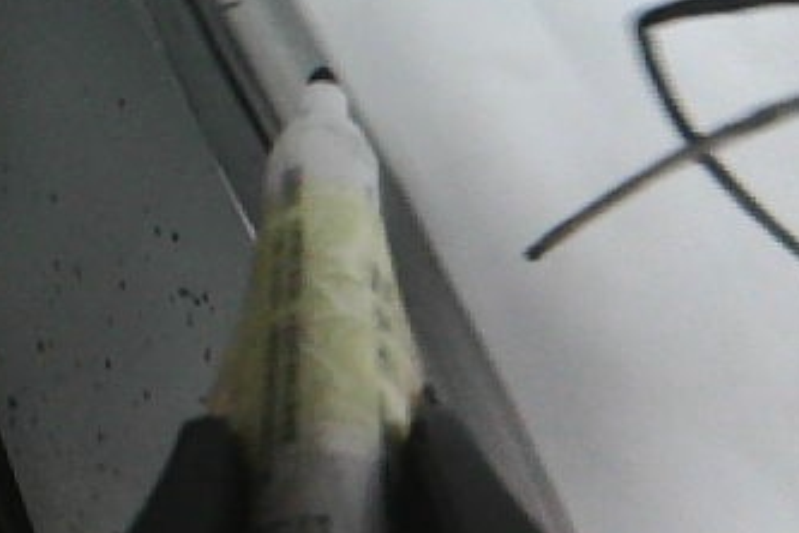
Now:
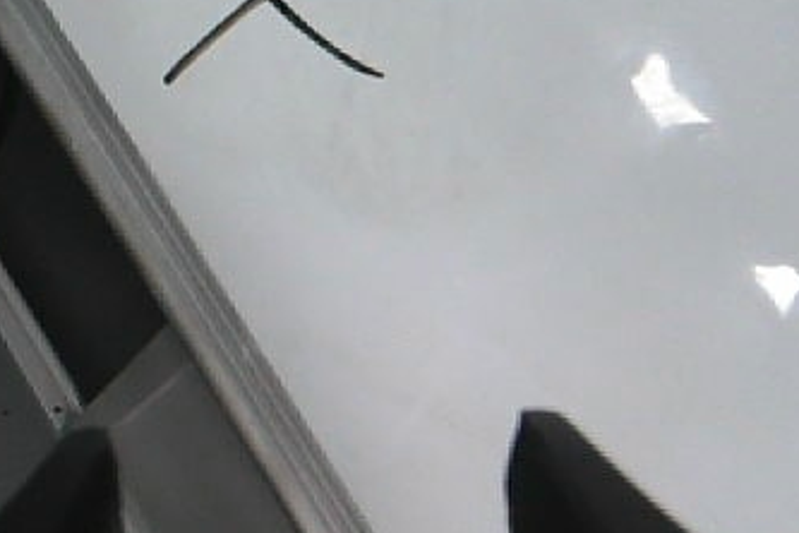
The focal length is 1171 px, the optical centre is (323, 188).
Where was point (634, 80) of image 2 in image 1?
out of view
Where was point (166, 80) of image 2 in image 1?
[530, 256]
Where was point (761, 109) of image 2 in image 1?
out of view
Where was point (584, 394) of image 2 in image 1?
out of view
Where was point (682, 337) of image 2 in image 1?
out of view
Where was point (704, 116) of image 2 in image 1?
out of view
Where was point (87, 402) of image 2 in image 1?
hidden
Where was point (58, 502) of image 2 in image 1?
on the gripper
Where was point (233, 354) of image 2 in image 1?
out of view
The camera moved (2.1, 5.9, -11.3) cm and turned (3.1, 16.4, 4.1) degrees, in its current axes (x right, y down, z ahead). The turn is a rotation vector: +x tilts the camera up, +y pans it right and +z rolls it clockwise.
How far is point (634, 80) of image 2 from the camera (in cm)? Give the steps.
Same point in image 1: out of view, so can't triangulate
Depth by eye: about 30.1 cm
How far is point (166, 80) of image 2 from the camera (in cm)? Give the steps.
Same point in image 1: (530, 256)
Lens distortion: small
With the camera's turn undone = (530, 256) rotated by (-3.1, -16.4, -4.1) degrees = (199, 316)
Shift in y = 316 - 80 = 236 px
Pixels from centre = 316 - 188 = 128 px
Depth = (focal length * move down - pixels from centre * move ahead) / shift = (1171 * 5.9 - 128 * (-11.3)) / 236 = (6908.9 - (-1446.4)) / 236 = 8355.3 / 236 = 35.4 cm
